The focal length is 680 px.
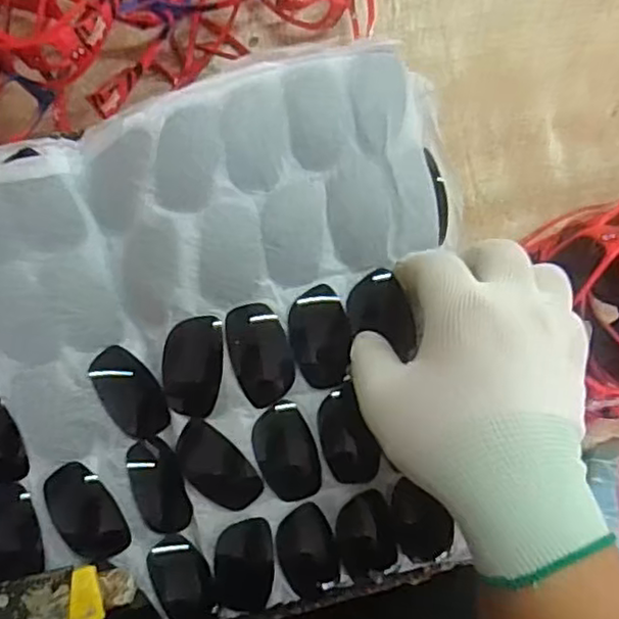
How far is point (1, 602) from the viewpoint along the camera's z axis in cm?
32.2

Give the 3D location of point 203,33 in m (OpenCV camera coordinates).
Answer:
(-0.077, -0.194, 0.497)

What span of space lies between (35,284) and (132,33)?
0.221 m

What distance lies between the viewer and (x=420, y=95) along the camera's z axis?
39.5 cm

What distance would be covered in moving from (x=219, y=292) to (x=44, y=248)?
0.096 m

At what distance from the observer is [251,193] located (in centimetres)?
36.9

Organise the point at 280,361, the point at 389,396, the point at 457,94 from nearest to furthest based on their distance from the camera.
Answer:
the point at 389,396, the point at 280,361, the point at 457,94

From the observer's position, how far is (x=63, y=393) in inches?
13.84

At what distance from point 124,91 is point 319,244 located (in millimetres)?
173

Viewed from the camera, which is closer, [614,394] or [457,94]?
[614,394]

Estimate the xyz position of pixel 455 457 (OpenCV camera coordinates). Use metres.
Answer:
(0.061, 0.063, 0.291)

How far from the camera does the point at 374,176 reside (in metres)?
0.376

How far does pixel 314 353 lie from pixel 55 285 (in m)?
0.149

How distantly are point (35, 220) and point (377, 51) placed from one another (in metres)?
0.202

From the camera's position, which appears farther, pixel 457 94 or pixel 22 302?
pixel 457 94

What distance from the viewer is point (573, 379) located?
327 millimetres

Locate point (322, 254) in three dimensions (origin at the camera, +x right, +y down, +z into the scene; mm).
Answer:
(6, -29, 378)

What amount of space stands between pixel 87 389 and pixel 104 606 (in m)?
0.115

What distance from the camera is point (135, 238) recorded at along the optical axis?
0.365 m

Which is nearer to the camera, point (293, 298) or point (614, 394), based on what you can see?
point (293, 298)

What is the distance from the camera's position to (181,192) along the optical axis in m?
0.362

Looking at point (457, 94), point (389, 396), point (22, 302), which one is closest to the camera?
point (389, 396)

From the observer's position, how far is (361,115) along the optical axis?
0.378 m
